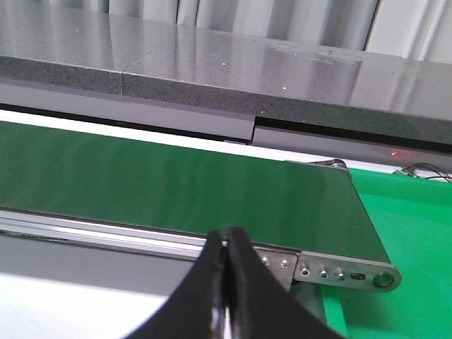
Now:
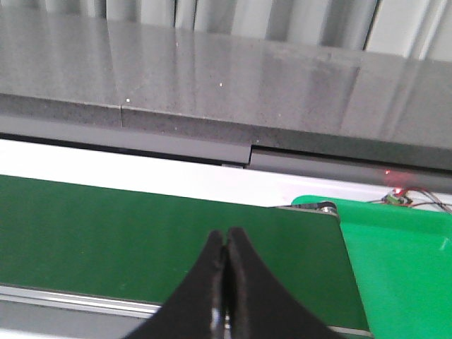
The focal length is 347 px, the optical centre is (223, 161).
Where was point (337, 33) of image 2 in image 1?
[338, 34]
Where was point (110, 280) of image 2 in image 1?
[106, 211]
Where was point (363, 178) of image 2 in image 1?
[370, 156]
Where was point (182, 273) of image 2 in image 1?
[186, 209]
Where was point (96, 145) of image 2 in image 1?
[94, 116]
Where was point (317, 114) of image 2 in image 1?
[323, 90]
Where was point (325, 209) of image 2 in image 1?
[336, 165]
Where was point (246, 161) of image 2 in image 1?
[249, 137]
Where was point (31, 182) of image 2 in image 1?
[24, 128]
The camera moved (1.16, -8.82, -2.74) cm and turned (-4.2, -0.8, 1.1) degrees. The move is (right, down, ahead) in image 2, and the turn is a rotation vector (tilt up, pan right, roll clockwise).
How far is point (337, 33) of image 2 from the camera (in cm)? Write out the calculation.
In image 1: (338, 34)
Lens distortion: small
With the camera's turn undone = (338, 34) rotated by (4.2, 0.8, -1.1) degrees = (344, 1)
Disparity in y = 1 - 33 = -32 px
Pixels from centre = 1 - 161 = -160 px
Depth = (focal length * move down - pixels from centre * move ahead) / disparity = (347 * (-8.82) - (-160) * (-2.74)) / (-32) = (-3060.54 - 438.4) / (-32) = -3498.94 / (-32) = 109.3 cm
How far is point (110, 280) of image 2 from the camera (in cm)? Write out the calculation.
In image 1: (106, 211)
Lens distortion: small
With the camera's turn undone = (106, 211) rotated by (4.2, 0.8, -1.1) degrees = (113, 187)
Disparity in y = 187 - 280 = -93 px
Pixels from centre = 187 - 161 = 26 px
Depth = (focal length * move down - pixels from centre * move ahead) / disparity = (347 * (-8.82) - 26 * (-2.74)) / (-93) = (-3060.54 - (-71.24)) / (-93) = -2989.3 / (-93) = 32.1 cm
